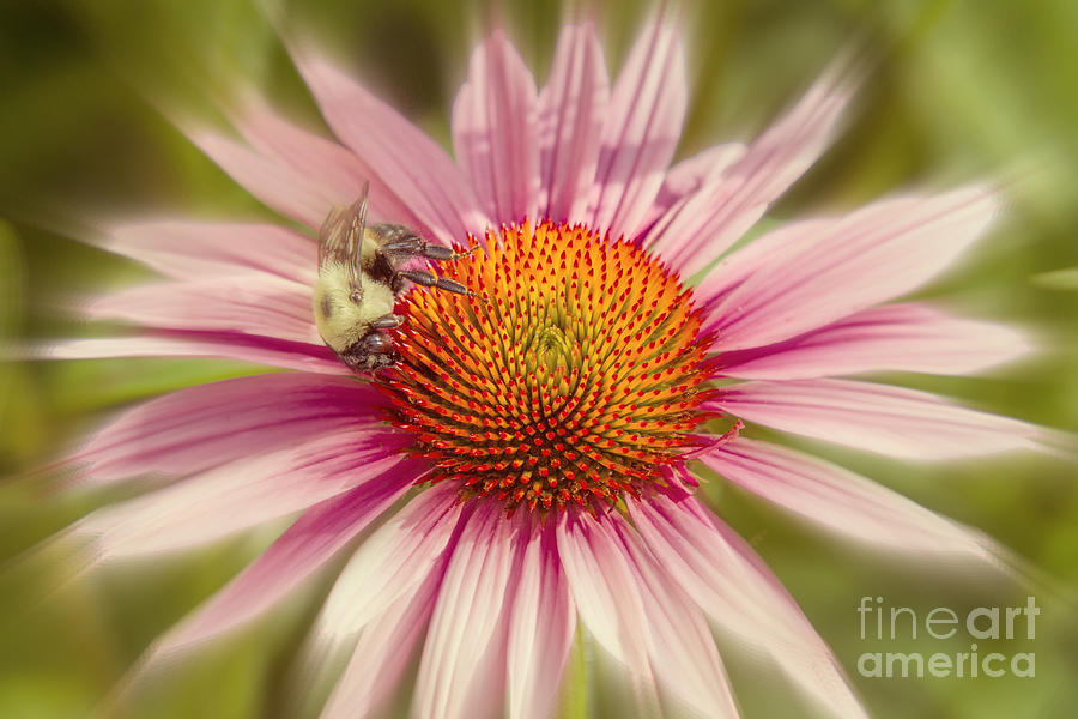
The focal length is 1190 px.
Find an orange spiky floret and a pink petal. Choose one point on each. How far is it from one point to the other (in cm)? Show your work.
Orange spiky floret: at (550, 370), depth ≈ 10.4 cm
Pink petal: at (241, 495), depth ≈ 9.8 cm
Offset in the image plane ≈ 2.7 cm
Depth offset = 10.4 - 9.8 = 0.6 cm
Total distance = √(offset in the image plane² + depth offset²) = √(2.7² + 0.6²) = 2.8 cm
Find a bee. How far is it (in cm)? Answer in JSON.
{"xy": [368, 284], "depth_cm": 10.1}
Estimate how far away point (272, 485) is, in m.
0.099
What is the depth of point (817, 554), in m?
0.099
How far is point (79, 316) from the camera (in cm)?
11.7
